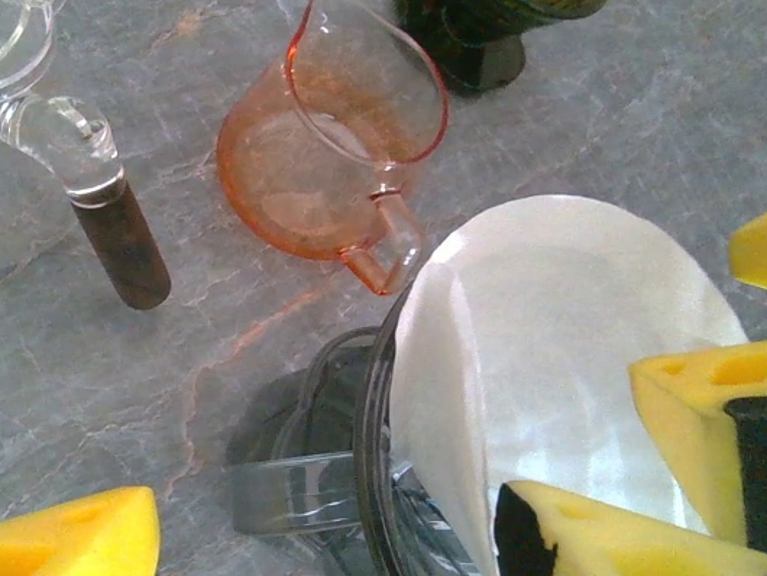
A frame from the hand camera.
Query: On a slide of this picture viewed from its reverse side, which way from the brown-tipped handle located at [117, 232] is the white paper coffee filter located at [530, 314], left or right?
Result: left
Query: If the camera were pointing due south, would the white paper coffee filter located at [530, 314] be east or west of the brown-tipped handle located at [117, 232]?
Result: west
